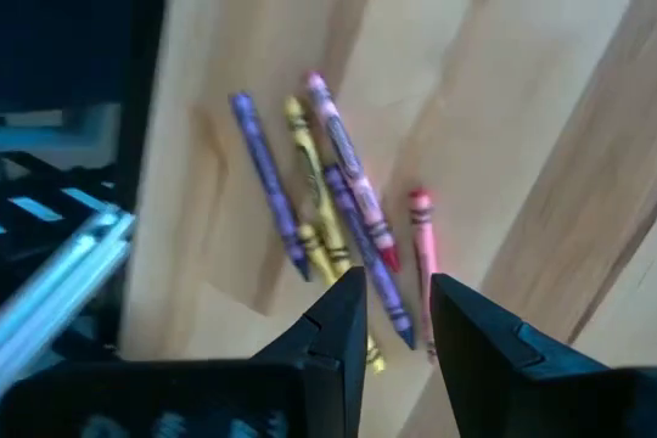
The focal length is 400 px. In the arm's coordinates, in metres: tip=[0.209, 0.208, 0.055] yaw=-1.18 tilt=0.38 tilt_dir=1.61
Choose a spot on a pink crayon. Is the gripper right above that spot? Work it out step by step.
Pink crayon: at (421, 206)
Going straight down, the gripper lands at: (450, 231)
Error right in the image ≈ -0.012 m
Error up in the image ≈ 0.010 m
Image right, in the arm's axes = (cos(yaw), sin(yaw)) = (cos(-1.18), sin(-1.18)) = (0.381, -0.925)
Image up, in the arm's axes = (-sin(yaw), cos(yaw)) = (0.925, 0.381)
Move = error right × image right + error up × image up = -0.012 × (0.381, -0.925) + 0.010 × (0.925, 0.381) = (0.005, 0.015) m
Target = tip + move = (0.209, 0.208) + (0.005, 0.015) = (0.214, 0.223) m
Distance to move = √(0.005² + 0.015²) = 0.016 m
Lined up (within 0.02 m)? 0.016 < 0.02, so yes
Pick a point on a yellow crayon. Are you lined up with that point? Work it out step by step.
Yellow crayon: at (316, 253)
Going straight down, the gripper lands at: (450, 231)
Error right in the image ≈ -0.059 m
Error up in the image ≈ -0.014 m
Image right, in the arm's axes = (cos(yaw), sin(yaw)) = (cos(-1.18), sin(-1.18)) = (0.381, -0.925)
Image up, in the arm's axes = (-sin(yaw), cos(yaw)) = (0.925, 0.381)
Move = error right × image right + error up × image up = -0.059 × (0.381, -0.925) + (-0.014) × (0.925, 0.381) = (-0.035, 0.049) m
Target = tip + move = (0.209, 0.208) + (-0.035, 0.049) = (0.174, 0.257) m
Distance to move = √((-0.035)² + 0.049²) = 0.060 m
Lined up (within 0.02 m)? 0.060 ≥ 0.02, so no
